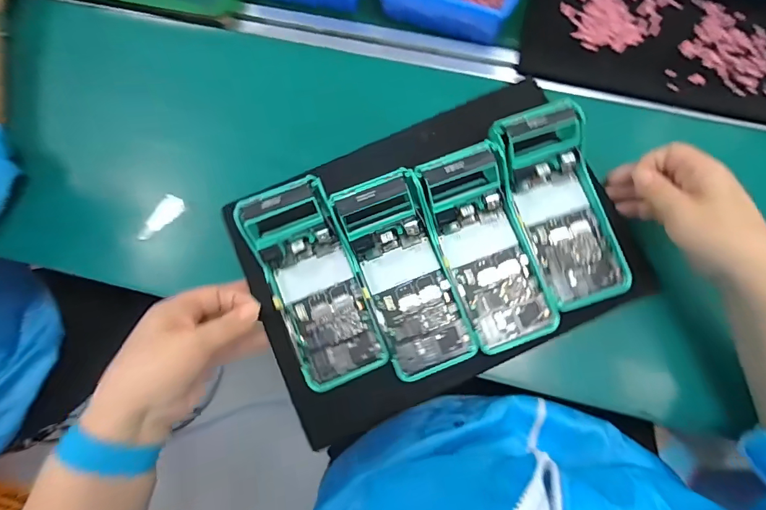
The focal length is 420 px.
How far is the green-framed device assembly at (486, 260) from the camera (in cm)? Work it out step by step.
Opposite edges: (449, 154), (521, 342)
Actual span: about 17.3 cm
Apparent span = sqrt((521 - 449)^2 + (342 - 154)^2) = 201 px
Depth = focal length * actual span / apparent span = 420 * 17.3 / 201 = 36.1 cm
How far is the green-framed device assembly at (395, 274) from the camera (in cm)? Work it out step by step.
Opposite edges: (367, 181), (440, 369)
Actual span: about 17.8 cm
Apparent span = sqrt((440 - 367)^2 + (369 - 181)^2) = 202 px
Depth = focal length * actual span / apparent span = 420 * 17.8 / 202 = 37.0 cm
